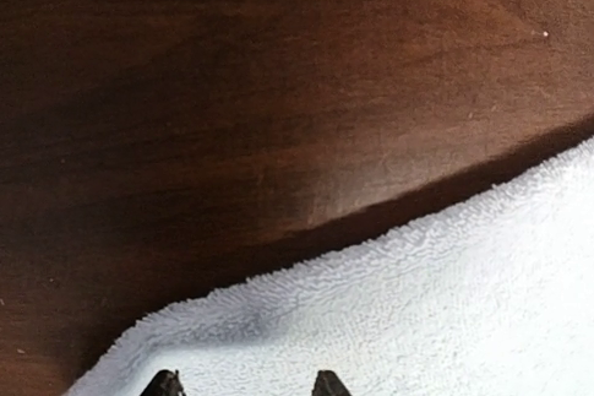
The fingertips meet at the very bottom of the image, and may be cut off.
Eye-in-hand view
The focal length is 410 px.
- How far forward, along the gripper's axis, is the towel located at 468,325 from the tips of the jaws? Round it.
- 3 cm
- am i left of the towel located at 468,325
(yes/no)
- yes
